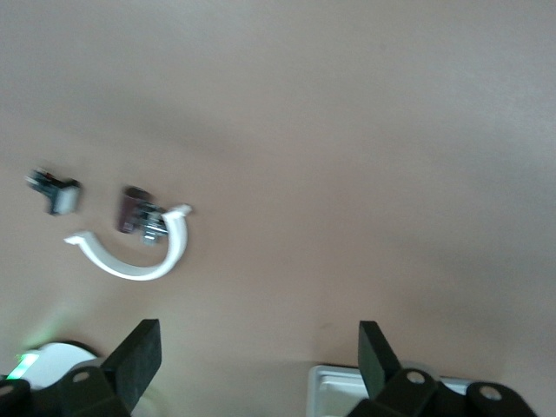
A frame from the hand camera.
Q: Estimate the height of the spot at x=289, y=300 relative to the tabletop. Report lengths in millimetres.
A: 0 millimeters
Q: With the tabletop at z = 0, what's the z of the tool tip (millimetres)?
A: 280 millimeters
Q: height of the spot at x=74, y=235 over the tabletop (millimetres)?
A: 18 millimeters
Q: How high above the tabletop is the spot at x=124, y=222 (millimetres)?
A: 26 millimeters
